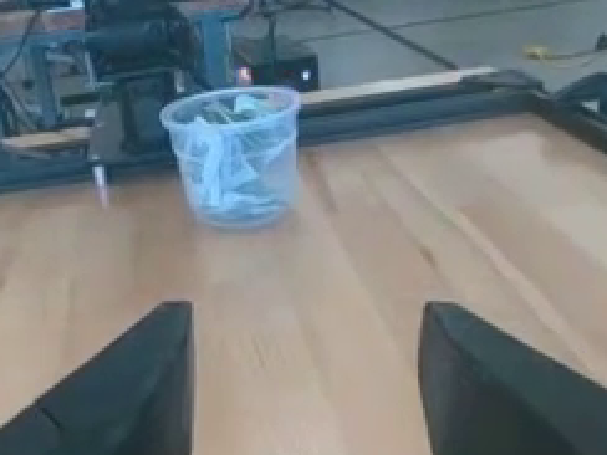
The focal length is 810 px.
> Verify: the point at <264, 187> has smaller depth from the camera than the point at <498, 95>.
a: Yes
b: No
a: Yes
> Check whether the distance from the camera to the point at <533, 200> exceeds 400 mm.
a: Yes
b: No
a: Yes
> Need the camera-distance difference: the point at <13, 95> minus the point at <528, 123>.
a: 1996 mm
b: 1138 mm
b: 1138 mm
> Need depth of the point at <508, 239> from the camera.
a: 856 mm
b: 550 mm
c: 353 mm
b: 550 mm
> I want to know how far the point at <334, 234> is from the camera.
a: 306 mm
b: 583 mm
c: 160 mm
d: 84 mm
b: 583 mm
